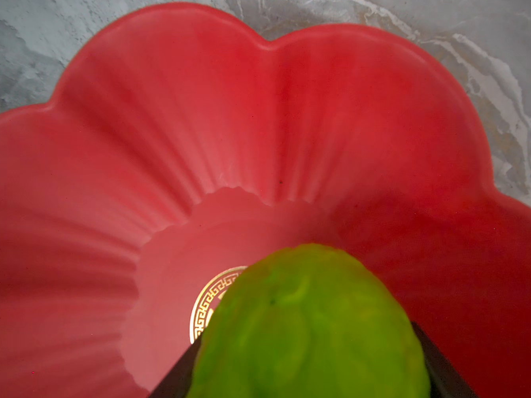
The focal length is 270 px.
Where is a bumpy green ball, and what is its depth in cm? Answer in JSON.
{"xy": [311, 355], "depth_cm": 5.8}
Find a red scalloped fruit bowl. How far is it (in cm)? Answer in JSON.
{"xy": [211, 146], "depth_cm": 12.9}
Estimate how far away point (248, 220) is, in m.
0.139
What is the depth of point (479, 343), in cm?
10.0
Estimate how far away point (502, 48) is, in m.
0.134
